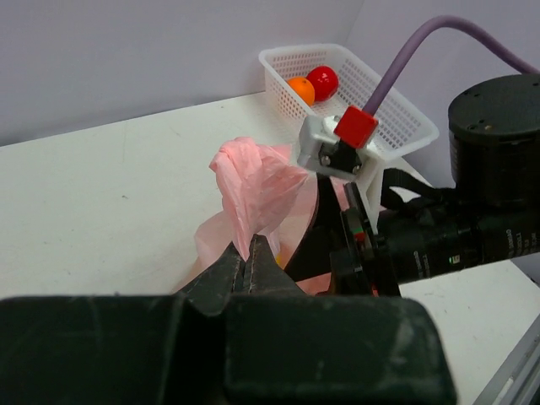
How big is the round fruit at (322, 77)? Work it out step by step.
Real span: about 7.4 cm
Endpoints: (318, 66), (329, 97)
Span in pixels = sqrt((329 - 318)^2 + (97 - 66)^2) = 33 px
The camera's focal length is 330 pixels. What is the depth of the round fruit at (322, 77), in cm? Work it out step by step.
Distance from the camera = focal length * real span / span in pixels = 330 * 7.4 / 33 = 74.0 cm
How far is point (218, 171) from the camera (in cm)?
11.9
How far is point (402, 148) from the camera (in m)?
0.609
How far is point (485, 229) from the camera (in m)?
0.207
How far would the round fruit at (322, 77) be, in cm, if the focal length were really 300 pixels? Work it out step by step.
Distance from the camera = focal length * real span / span in pixels = 300 * 7.4 / 33 = 67.3 cm
